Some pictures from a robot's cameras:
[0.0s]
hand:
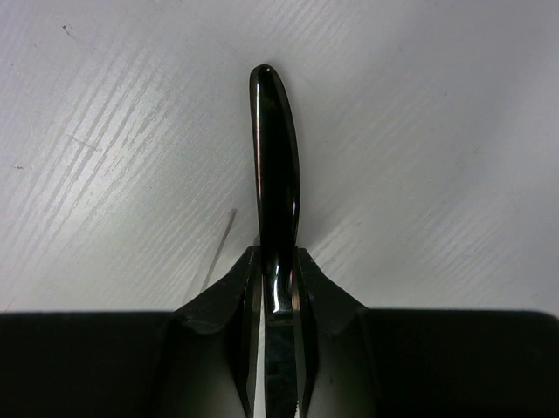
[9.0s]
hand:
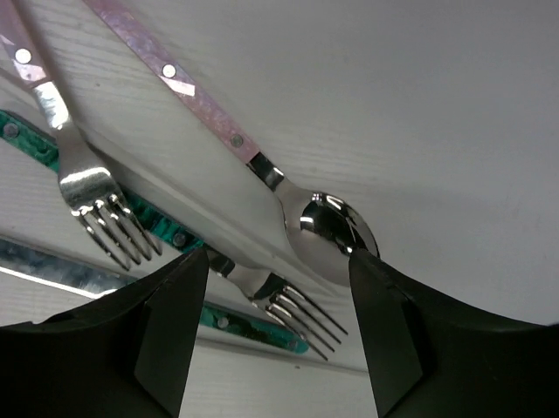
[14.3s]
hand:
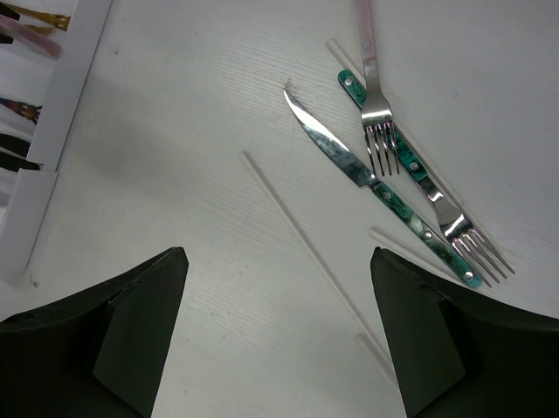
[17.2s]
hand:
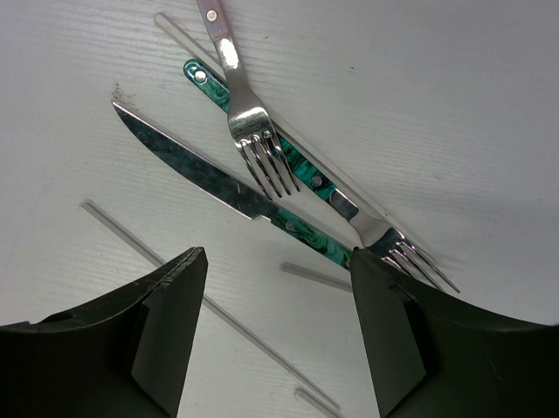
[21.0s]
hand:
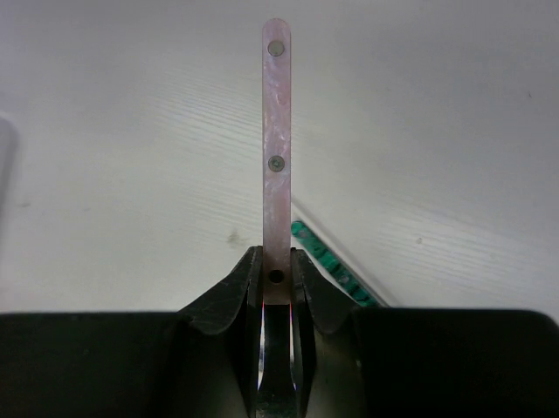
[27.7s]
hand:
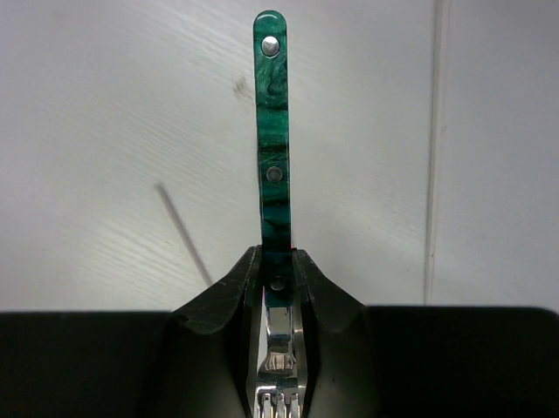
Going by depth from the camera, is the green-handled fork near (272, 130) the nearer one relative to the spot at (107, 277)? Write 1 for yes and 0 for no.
1

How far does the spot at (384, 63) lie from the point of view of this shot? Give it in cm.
24.5cm

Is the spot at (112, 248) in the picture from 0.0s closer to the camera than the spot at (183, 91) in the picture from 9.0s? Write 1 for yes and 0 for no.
1

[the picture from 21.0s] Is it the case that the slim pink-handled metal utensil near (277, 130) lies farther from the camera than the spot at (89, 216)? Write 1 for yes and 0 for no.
0

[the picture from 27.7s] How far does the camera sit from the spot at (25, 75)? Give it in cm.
25.3cm

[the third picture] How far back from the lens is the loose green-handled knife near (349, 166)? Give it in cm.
30.2cm

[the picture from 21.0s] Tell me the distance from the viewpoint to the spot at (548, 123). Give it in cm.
24.2cm

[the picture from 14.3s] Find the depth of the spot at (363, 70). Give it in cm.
29.8cm

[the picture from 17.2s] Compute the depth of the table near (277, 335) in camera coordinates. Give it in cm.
24.0cm

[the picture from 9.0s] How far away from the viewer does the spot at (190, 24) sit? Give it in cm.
17.2cm

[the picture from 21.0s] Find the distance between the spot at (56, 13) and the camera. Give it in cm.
28.8cm

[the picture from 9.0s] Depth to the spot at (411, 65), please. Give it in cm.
19.9cm

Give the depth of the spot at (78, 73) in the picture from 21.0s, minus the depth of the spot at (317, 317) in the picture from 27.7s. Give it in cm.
21.5cm

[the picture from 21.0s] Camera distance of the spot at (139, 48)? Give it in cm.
27.9cm

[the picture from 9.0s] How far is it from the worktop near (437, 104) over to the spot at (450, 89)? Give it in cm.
1.2cm

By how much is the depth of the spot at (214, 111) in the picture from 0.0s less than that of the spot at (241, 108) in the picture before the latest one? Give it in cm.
14.3cm

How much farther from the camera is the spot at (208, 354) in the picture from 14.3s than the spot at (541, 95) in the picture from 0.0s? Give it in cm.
21.0cm

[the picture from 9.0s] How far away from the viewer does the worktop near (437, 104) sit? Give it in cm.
20.7cm

